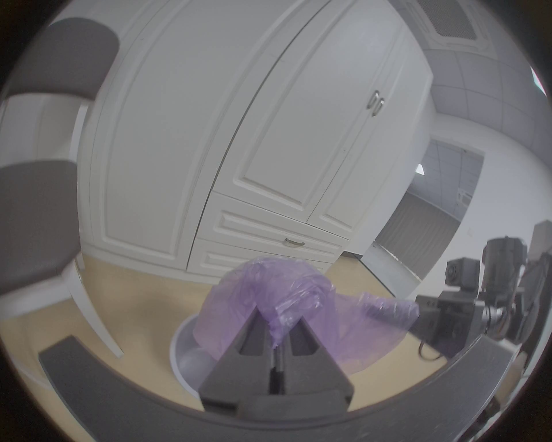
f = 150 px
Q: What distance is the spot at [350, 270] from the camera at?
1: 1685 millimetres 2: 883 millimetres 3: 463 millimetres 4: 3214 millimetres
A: 1
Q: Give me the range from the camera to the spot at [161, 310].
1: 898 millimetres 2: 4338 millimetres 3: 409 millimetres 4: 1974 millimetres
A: 3
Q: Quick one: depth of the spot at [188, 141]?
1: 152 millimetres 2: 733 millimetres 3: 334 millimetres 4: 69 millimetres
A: 3
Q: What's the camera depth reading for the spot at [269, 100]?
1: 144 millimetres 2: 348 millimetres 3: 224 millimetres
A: 2
